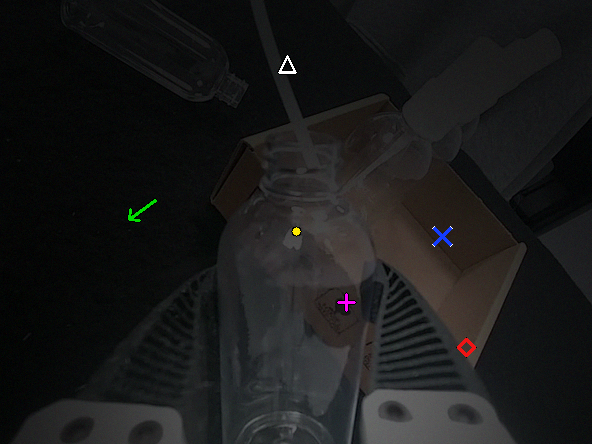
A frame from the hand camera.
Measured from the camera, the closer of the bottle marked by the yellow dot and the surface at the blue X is the bottle marked by the yellow dot.
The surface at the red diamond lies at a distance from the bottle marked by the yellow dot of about 0.138 metres.
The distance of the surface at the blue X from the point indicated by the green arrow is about 0.222 metres.
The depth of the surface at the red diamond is 0.207 metres.
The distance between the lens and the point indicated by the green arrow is 0.205 metres.
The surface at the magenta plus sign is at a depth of 0.117 metres.
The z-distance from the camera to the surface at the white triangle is 0.342 metres.
